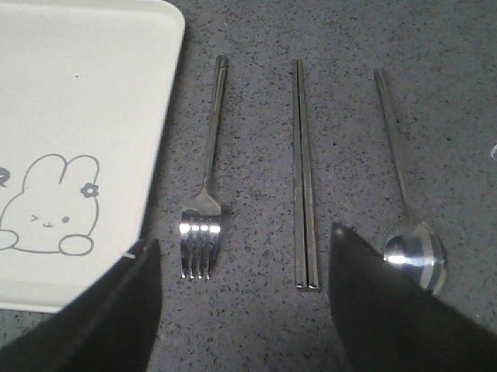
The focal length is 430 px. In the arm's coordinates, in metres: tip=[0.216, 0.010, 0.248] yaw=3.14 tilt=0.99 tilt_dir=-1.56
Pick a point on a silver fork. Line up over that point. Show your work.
Silver fork: at (200, 226)
Where the gripper would land: (259, 369)
Error right in the picture ≈ -0.033 m
Error up in the picture ≈ 0.081 m
Picture right, in the arm's axes = (cos(yaw), sin(yaw)) = (cos(3.14), sin(3.14)) = (-1.000, 0.002)
Picture up, in the arm's axes = (-sin(yaw), cos(yaw)) = (-0.002, -1.000)
Move = error right * picture right + error up * picture up = -0.033 * (-1.000, 0.002) + 0.081 * (-0.002, -1.000) = (0.033, -0.081) m
New position = tip + move = (0.216, 0.010) + (0.033, -0.081) = (0.249, -0.071) m
Length of the move = sqrt(0.033^2 + (-0.081)^2) = 0.087 m
Lined up before moving (within 0.02 m)? 0.087 >= 0.02, so no
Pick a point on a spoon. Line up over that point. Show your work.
Spoon: at (414, 250)
Where the gripper would land: (259, 369)
Error right in the picture ≈ 0.097 m
Error up in the picture ≈ 0.064 m
Picture right, in the arm's axes = (cos(yaw), sin(yaw)) = (cos(3.14), sin(3.14)) = (-1.000, 0.002)
Picture up, in the arm's axes = (-sin(yaw), cos(yaw)) = (-0.002, -1.000)
Move = error right * picture right + error up * picture up = 0.097 * (-1.000, 0.002) + 0.064 * (-0.002, -1.000) = (-0.097, -0.064) m
New position = tip + move = (0.216, 0.010) + (-0.097, -0.064) = (0.119, -0.054) m
Length of the move = sqrt((-0.097)^2 + (-0.064)^2) = 0.116 m
Lined up before moving (within 0.02 m)? 0.116 >= 0.02, so no
